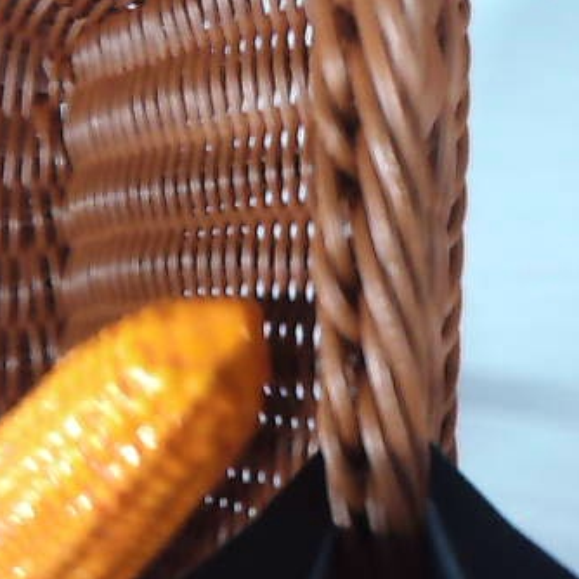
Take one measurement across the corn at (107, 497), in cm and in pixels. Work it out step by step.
Physical size ≈ 4.8 cm
Edges: (12, 408), (162, 549)
Size in pixels = sqrt((162 - 12)^2 + (549 - 408)^2) = 206 px
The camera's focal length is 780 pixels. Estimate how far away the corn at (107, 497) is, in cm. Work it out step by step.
Depth = focal length * physical size / size in pixels = 780 * 4.8 / 206 = 18.2 cm
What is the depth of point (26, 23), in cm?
24.1
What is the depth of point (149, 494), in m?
0.169
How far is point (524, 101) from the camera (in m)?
0.334
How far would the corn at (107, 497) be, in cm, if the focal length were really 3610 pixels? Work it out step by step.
Depth = focal length * physical size / size in pixels = 3610 * 4.8 / 206 = 84.1 cm
